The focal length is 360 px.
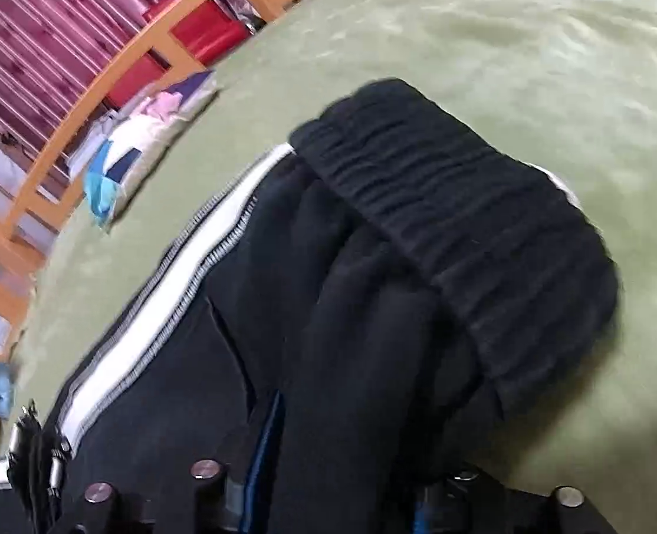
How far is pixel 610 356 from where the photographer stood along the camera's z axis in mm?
89

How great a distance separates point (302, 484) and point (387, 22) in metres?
0.51

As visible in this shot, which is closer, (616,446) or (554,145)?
(616,446)

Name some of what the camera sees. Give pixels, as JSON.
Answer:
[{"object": "ribbed waistband", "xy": [459, 215]}]

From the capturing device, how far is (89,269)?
533 mm

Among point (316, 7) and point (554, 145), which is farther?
point (316, 7)

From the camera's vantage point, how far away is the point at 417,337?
3.25 inches

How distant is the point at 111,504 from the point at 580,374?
0.446ft

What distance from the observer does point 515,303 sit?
3.17 inches

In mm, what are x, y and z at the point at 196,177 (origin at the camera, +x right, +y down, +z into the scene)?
(-159, -112, 415)

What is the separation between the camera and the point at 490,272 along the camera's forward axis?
0.08 meters

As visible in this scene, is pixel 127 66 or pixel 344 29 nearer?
pixel 344 29

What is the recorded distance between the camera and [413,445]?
3.18 inches

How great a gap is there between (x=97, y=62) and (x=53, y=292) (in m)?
1.85

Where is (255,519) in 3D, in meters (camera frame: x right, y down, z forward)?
(-0.017, 0.055, 0.065)

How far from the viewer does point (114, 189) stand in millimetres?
548

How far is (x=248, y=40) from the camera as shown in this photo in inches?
33.47

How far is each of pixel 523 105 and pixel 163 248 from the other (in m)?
0.34
